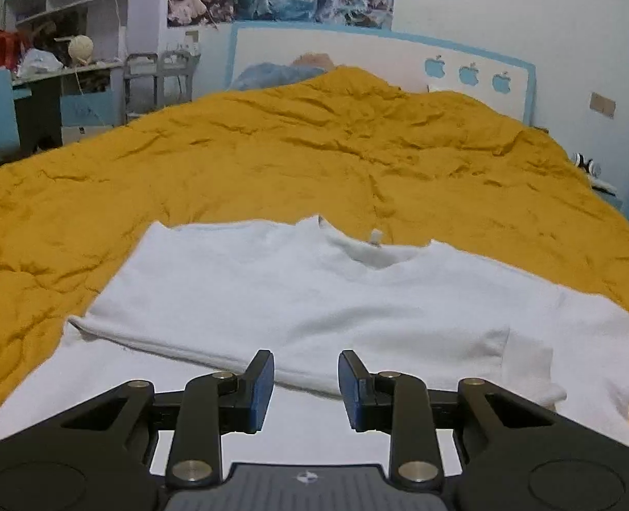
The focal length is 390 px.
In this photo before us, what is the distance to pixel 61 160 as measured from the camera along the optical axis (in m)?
0.697

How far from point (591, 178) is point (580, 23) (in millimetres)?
816

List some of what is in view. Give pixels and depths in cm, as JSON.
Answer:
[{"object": "white long-sleeved shirt", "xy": [304, 294], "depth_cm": 36.0}, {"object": "mustard-yellow bedspread", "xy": [252, 155], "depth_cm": 87.9}]

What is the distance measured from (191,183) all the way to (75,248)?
0.944 feet

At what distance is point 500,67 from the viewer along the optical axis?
152.4cm

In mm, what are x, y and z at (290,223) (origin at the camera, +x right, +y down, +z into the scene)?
(-34, -45, 544)

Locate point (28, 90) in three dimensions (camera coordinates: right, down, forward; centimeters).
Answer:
(-158.6, -93.4, 154.0)

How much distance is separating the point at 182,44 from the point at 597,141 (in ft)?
7.588

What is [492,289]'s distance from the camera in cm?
40.2

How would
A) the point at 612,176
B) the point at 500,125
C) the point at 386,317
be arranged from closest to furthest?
1. the point at 386,317
2. the point at 500,125
3. the point at 612,176

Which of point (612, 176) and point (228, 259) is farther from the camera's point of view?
point (612, 176)

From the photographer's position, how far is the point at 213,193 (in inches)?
24.62

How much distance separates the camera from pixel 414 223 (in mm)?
584

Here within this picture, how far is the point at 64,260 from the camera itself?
0.384 metres

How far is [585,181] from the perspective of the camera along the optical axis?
1.083 metres

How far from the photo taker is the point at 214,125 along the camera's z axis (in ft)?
3.560

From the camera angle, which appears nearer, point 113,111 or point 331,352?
point 331,352

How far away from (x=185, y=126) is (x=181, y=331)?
88.4 cm
